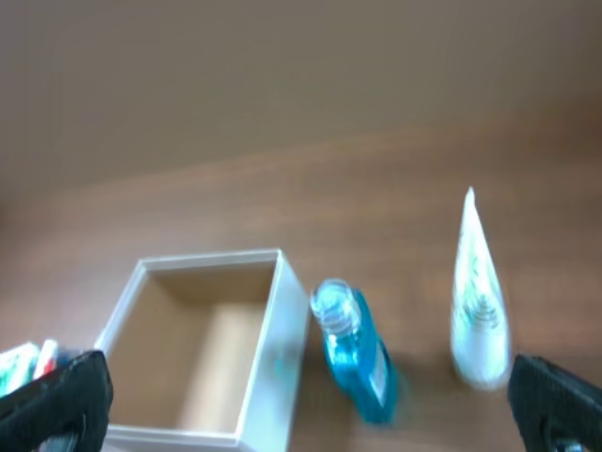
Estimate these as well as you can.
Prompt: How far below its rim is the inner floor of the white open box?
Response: 0.101 m

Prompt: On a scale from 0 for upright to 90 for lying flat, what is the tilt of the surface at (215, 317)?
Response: 89°

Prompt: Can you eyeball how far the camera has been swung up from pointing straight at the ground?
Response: 46°

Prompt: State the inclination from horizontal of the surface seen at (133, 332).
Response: 90°

